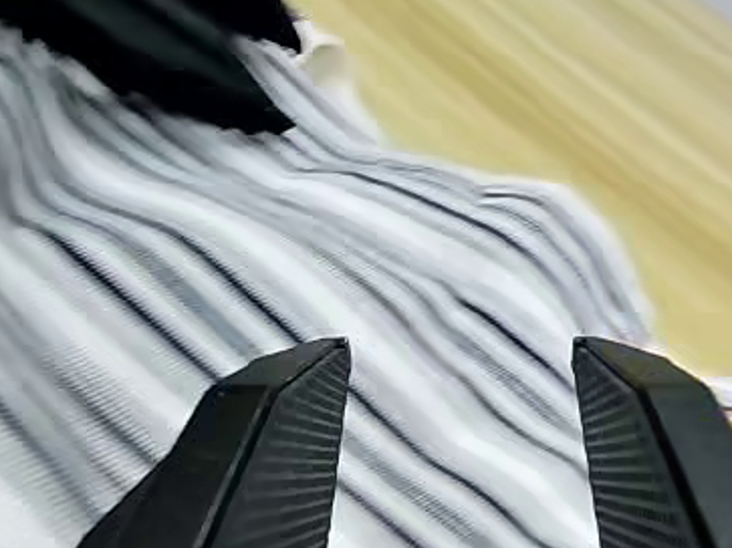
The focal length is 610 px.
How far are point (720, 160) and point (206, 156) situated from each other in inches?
12.21

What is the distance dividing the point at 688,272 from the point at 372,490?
17.6 cm

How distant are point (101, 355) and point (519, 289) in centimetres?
10.9

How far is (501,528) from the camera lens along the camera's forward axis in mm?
129

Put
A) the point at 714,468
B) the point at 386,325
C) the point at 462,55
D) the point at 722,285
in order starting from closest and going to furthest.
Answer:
the point at 714,468, the point at 386,325, the point at 722,285, the point at 462,55

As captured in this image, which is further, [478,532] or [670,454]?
[478,532]

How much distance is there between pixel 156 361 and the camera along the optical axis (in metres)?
0.14

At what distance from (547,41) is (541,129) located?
137 mm

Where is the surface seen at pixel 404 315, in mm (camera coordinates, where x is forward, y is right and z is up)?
(163, 10, -11)

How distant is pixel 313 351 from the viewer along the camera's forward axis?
95mm

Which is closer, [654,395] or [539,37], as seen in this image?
[654,395]

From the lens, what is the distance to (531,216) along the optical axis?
202 millimetres

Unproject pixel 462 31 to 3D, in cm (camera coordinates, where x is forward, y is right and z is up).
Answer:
(34.8, 5.5, 13.5)

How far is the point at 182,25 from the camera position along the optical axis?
0.18m

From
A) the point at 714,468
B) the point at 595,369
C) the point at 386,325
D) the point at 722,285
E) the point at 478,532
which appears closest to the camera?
the point at 714,468

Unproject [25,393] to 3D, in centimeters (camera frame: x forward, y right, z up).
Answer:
(12.2, -6.0, -2.2)

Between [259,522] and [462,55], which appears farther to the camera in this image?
[462,55]

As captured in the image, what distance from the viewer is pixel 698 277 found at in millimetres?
236

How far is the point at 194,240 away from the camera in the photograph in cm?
15.9

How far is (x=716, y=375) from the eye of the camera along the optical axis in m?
0.19

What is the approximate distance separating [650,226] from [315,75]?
0.499 feet

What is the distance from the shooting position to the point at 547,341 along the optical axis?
170 mm

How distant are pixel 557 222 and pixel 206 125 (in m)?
0.11
